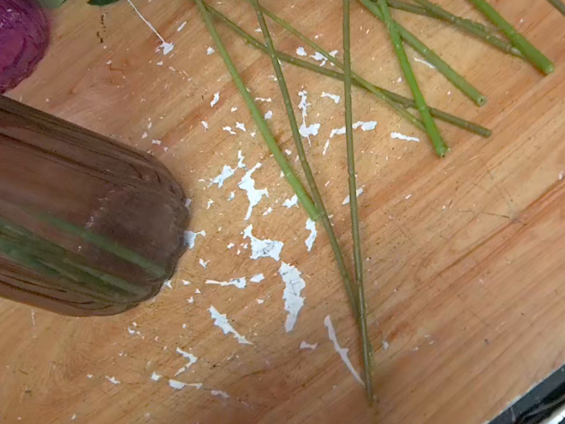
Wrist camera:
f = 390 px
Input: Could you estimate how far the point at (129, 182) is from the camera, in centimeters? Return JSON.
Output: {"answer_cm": 26.0}
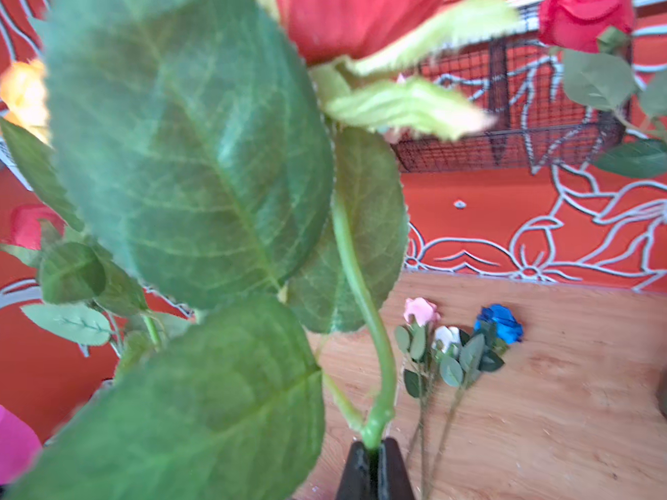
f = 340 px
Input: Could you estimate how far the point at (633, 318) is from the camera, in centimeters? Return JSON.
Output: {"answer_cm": 45.2}
